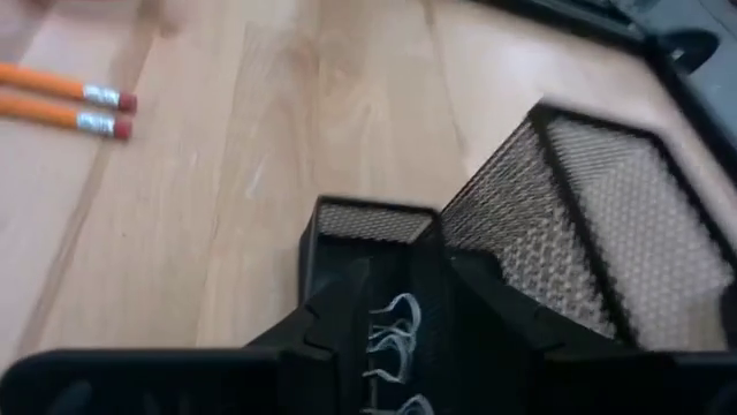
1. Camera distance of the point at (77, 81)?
Around 6.8 inches
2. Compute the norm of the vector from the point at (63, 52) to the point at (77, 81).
Around 0.8 inches
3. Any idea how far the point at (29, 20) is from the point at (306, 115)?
Around 5.5 inches
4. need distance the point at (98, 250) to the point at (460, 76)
Around 9.9 inches
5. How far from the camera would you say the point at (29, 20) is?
Around 7.1 inches
